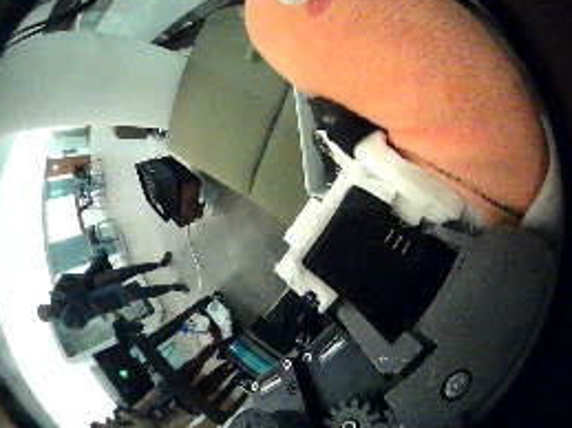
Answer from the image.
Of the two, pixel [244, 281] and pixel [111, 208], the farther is pixel [111, 208].
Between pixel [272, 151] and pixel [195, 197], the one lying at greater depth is pixel [195, 197].
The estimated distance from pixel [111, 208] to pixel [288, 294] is 488 cm.
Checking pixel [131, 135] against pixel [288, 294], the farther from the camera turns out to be pixel [131, 135].
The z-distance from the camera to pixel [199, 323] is 105 cm.
